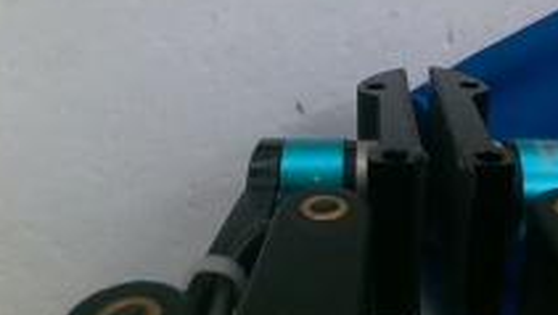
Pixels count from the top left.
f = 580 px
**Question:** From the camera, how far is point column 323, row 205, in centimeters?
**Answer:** ~7.6 centimeters

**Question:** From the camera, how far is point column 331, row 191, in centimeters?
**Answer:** ~7.7 centimeters

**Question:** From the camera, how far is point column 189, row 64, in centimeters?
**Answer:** ~12.3 centimeters

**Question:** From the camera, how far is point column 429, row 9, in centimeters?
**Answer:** ~12.8 centimeters

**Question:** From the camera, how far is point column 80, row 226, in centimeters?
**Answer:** ~11.0 centimeters

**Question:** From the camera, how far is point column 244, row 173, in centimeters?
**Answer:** ~11.3 centimeters

